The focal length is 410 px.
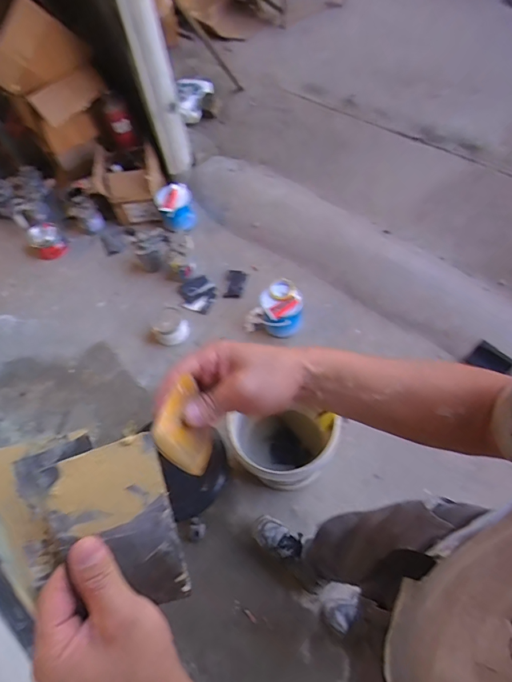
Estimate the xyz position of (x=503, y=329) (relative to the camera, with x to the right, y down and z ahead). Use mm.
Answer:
(971, -44, 1619)

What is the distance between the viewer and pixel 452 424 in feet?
1.224

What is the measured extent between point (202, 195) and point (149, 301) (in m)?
0.736

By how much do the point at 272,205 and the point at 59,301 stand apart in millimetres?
1120

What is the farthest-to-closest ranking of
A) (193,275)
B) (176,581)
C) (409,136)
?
(409,136) > (193,275) > (176,581)

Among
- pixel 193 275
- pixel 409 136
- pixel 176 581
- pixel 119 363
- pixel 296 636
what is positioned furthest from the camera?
pixel 409 136

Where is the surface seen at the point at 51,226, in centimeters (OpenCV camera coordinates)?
(-95.8, -53.6, 193.2)

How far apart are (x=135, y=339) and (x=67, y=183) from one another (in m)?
1.033

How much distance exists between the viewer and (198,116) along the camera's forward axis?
7.458 ft

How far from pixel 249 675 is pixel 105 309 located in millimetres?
1446

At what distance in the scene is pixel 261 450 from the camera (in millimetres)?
1371

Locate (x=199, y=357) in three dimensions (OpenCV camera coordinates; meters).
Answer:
(-0.045, 0.013, 0.334)

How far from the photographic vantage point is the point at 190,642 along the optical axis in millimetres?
1199

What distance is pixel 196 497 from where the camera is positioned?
1267 mm

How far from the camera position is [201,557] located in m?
1.302

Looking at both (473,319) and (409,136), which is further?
(409,136)

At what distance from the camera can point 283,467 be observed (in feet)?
4.526

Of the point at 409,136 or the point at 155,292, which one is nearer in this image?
the point at 155,292

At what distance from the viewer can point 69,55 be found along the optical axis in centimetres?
166.8

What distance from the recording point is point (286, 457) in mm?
1402

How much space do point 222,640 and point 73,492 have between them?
3.972 feet

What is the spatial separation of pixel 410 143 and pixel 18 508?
90.66 inches
